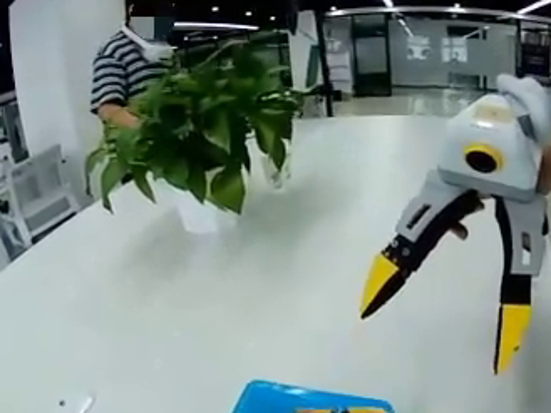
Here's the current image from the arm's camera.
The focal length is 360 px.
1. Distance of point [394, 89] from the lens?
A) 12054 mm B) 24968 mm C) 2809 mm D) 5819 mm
D)
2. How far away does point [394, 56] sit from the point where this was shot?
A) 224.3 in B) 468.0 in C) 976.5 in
A)
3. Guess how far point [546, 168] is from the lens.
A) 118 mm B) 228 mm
B)
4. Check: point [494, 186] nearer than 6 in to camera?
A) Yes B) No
B)
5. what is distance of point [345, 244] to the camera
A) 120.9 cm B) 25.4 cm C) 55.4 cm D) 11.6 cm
C)
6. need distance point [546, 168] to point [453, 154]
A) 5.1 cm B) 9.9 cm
B)
